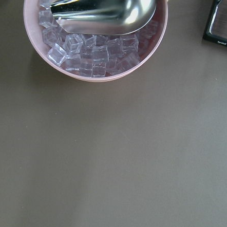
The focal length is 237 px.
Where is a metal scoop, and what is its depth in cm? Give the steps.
Location: (103, 9)
Edges: (54, 17), (151, 17)
Span in the image = 151 - 54 = 97 px
Actual span: about 14.1 cm
Depth = focal length * actual span / span in the image = 237 * 14.1 / 97 = 34.5 cm
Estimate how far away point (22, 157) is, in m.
0.399
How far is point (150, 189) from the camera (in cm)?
39.7
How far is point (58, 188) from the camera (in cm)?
39.4
